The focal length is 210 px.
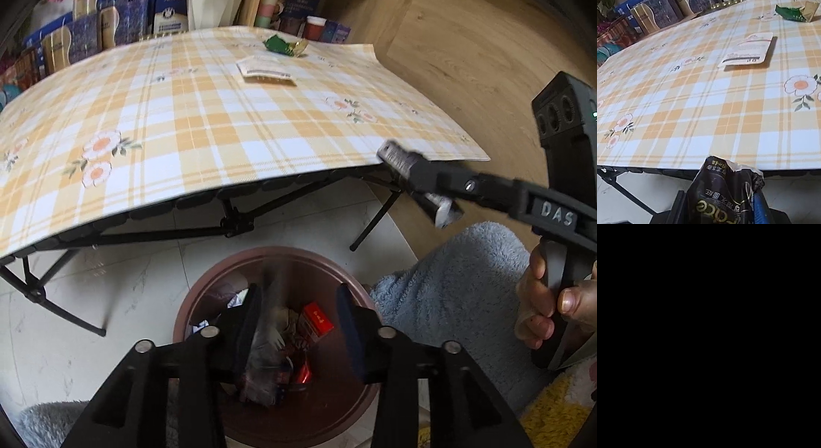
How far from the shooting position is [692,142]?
0.218 meters

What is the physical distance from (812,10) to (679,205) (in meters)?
0.394

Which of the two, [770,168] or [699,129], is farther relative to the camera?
[699,129]

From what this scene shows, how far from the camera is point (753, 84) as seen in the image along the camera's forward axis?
0.252 metres

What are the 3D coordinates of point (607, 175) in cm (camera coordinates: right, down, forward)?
(-29.3, 17.2, 52.0)

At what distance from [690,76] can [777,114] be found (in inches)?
6.88

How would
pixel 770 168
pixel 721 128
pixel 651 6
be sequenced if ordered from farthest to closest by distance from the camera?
pixel 651 6, pixel 721 128, pixel 770 168

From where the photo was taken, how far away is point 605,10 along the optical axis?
3.468 ft

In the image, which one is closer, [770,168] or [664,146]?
[770,168]

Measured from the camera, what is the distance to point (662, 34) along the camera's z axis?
2.162 ft

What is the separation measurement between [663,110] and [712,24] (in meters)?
0.339

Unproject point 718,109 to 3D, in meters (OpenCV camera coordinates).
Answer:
(0.011, -0.002, 0.240)

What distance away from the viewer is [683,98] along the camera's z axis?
289mm

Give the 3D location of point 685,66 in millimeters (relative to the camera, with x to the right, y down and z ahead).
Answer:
(-44, -82, 367)

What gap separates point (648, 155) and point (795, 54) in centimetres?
23.6

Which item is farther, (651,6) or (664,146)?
(651,6)

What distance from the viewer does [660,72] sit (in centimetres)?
40.1

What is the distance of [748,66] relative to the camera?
286 millimetres

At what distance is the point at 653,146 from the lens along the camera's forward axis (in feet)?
0.783

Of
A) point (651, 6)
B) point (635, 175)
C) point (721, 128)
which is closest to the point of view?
point (721, 128)

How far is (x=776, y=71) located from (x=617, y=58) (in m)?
0.651

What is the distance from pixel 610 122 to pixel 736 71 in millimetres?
233

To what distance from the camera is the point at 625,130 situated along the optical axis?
0.296m
